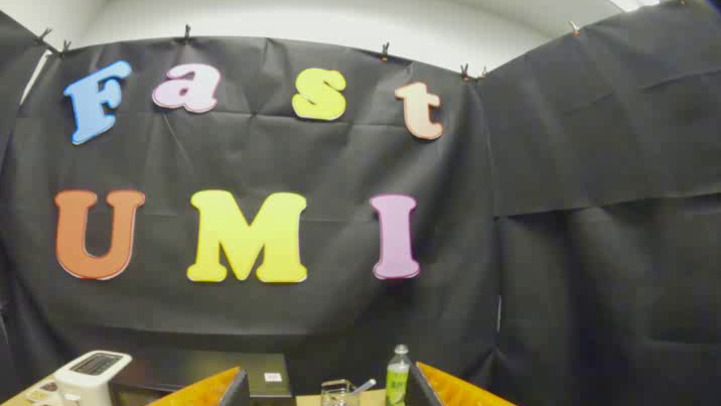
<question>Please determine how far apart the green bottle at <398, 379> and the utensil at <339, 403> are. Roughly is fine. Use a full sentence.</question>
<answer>Measured in 3D, the distance from the green bottle at <398, 379> to the utensil at <339, 403> is 15cm.</answer>
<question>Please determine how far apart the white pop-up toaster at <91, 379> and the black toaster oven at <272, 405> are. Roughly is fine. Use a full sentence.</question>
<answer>Measured in 3D, the distance from the white pop-up toaster at <91, 379> to the black toaster oven at <272, 405> is 37cm.</answer>
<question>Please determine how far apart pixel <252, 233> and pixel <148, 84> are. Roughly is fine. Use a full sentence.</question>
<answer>Measured in 3D, the distance from pixel <252, 233> to pixel <148, 84> is 75cm.</answer>
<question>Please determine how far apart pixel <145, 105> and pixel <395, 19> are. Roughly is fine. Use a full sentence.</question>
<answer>Measured in 3D, the distance from pixel <145, 105> to pixel <395, 19> is 121cm.</answer>
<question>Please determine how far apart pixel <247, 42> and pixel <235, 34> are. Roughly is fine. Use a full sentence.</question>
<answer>Measured in 3D, the distance from pixel <247, 42> to pixel <235, 34> is 10cm.</answer>
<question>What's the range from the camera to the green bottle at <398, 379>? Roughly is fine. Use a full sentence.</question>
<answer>The estimated depth of the green bottle at <398, 379> from the camera is 61cm.</answer>
